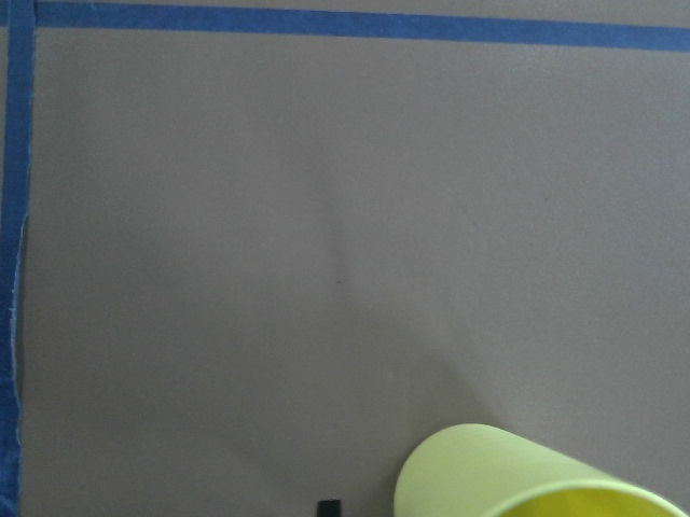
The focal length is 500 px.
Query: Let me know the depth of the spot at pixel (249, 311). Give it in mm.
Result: It's roughly 187 millimetres from the lens.
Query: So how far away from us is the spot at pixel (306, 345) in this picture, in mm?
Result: Looks like 188 millimetres.
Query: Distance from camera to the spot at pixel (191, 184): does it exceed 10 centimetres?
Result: yes
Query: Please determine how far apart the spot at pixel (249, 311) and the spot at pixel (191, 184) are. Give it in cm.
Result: Somewhere around 5.2 centimetres.
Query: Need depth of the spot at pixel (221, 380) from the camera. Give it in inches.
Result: Its depth is about 7.3 inches.
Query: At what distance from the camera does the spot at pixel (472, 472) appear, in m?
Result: That's 0.144 metres.
